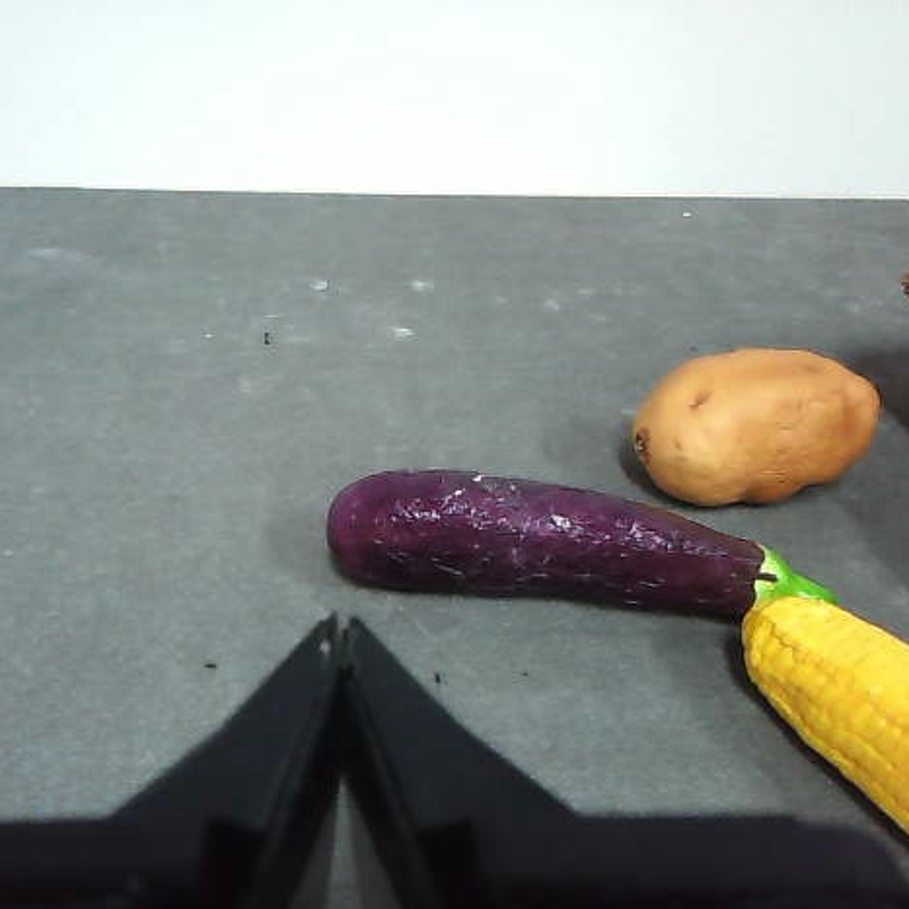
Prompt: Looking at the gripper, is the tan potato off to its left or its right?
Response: right

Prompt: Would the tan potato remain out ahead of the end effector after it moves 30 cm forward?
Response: no

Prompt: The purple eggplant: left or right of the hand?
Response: right

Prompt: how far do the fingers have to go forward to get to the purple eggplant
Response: 15.3 cm

